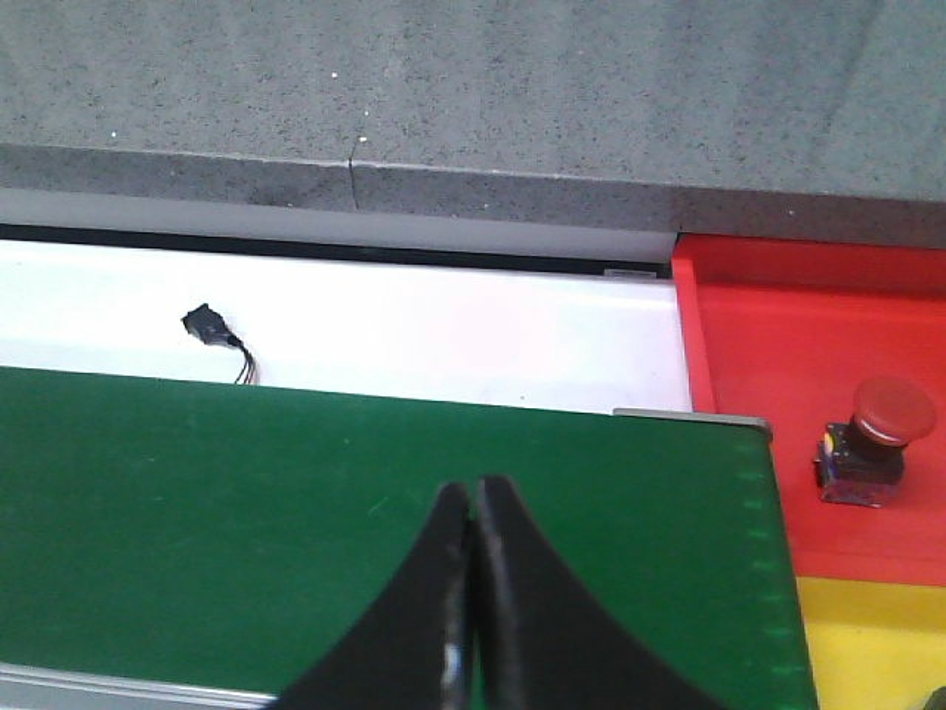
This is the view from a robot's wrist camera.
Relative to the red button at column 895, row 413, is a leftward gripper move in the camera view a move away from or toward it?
away from
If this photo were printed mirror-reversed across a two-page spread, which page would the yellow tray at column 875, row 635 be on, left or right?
left
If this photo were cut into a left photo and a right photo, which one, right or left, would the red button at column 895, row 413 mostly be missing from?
left
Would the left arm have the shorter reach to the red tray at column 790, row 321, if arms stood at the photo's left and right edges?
no
